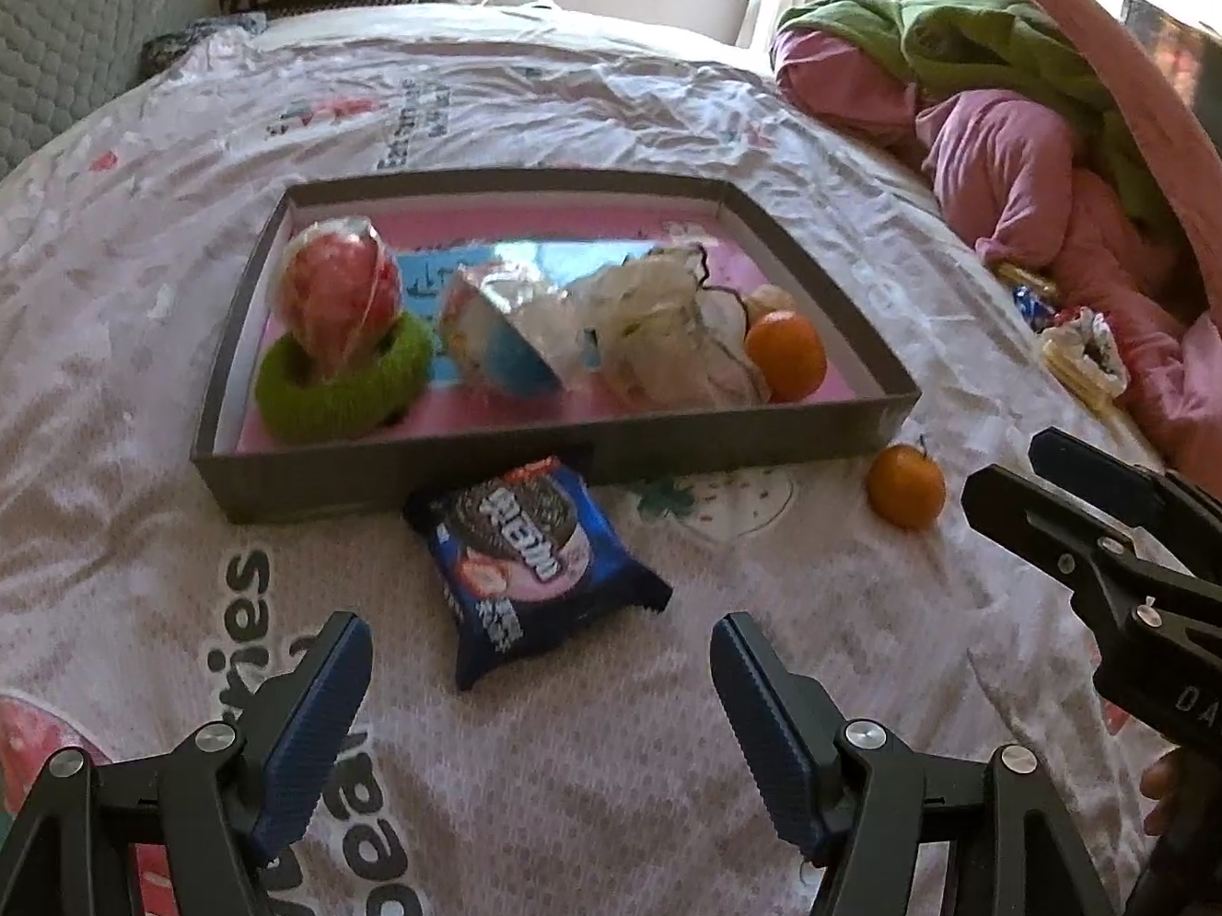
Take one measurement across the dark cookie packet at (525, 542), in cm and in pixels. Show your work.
Actual span ≈ 5.5 cm
Opposite edges: (499, 477), (565, 639)
Span in pixels = √((565 − 499)² + (639 − 477)²) = 175 px
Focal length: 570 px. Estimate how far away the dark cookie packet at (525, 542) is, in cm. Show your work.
Depth = focal length × actual span ÷ span in pixels = 570 × 5.5 ÷ 175 = 17.9 cm
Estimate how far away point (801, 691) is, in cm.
8.5
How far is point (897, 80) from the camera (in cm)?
62.9
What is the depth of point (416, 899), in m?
0.118
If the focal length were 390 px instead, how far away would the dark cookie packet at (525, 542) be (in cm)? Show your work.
Depth = focal length × actual span ÷ span in pixels = 390 × 5.5 ÷ 175 = 12.3 cm
